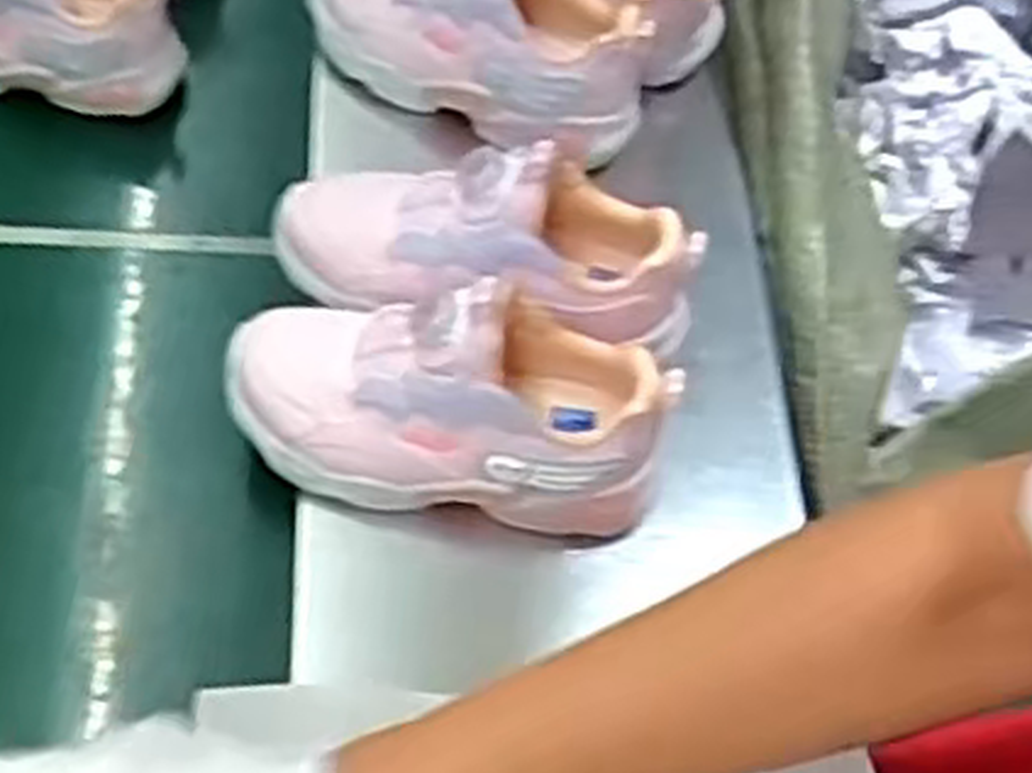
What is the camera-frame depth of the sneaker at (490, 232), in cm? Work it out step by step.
Opposite edges: (280, 199), (699, 265)
Physical size across the line of sight ≈ 20.2 cm
Apparent size = √((699 - 280)² + (265 - 199)²) = 424 px
Focal length ≈ 1410 px
Depth = focal length · physical size / apparent size = 1410 · 20.2 / 424 = 67.2 cm
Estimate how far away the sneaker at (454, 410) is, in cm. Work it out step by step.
Opposite edges: (224, 360), (668, 424)
Physical size across the line of sight ≈ 20.2 cm
Apparent size = √((668 - 224)² + (424 - 360)²) = 449 px
Depth = focal length · physical size / apparent size = 1410 · 20.2 / 449 = 63.4 cm
